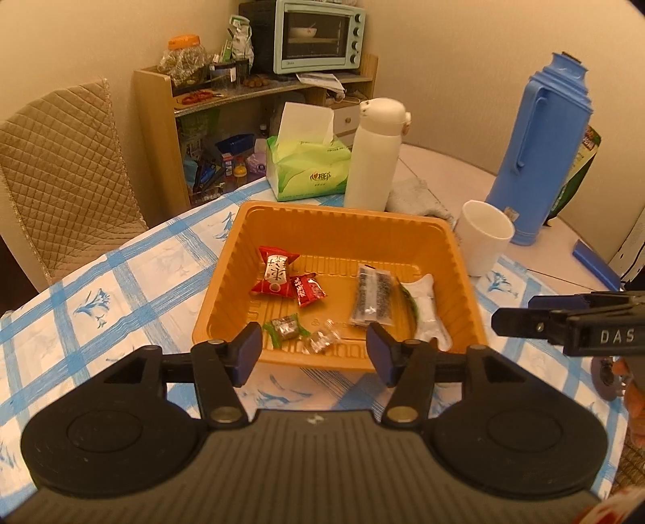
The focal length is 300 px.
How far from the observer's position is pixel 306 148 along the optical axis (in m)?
0.46

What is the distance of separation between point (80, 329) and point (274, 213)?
0.972 feet

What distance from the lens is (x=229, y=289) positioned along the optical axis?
0.29 m

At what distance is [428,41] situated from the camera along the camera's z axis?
87.0 cm

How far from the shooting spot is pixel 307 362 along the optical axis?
0.23 meters

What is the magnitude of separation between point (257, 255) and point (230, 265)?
78mm

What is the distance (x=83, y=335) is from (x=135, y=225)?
74.3cm

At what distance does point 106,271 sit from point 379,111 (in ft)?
1.41

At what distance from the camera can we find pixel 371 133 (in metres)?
0.37

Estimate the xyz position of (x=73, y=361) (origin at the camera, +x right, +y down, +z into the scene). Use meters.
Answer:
(-0.284, 0.126, 0.251)

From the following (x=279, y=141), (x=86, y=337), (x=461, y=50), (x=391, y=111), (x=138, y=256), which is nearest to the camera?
(x=86, y=337)

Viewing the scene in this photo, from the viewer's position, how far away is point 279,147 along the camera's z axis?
17.82 inches

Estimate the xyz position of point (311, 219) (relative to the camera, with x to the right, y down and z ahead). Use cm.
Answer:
(-0.4, -4.4, 37.6)

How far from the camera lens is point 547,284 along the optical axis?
396mm

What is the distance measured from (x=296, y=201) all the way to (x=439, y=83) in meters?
0.89

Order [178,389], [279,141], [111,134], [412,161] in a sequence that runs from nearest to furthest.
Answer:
[178,389] → [279,141] → [412,161] → [111,134]

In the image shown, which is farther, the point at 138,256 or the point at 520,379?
the point at 138,256

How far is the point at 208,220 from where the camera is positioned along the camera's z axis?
0.44 metres

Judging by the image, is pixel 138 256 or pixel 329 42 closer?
pixel 138 256

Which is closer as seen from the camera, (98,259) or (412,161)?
(98,259)

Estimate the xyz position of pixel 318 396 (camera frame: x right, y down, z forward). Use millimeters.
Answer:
(4, 137, 270)

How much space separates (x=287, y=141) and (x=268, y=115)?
917 mm

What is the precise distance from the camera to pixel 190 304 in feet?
1.09
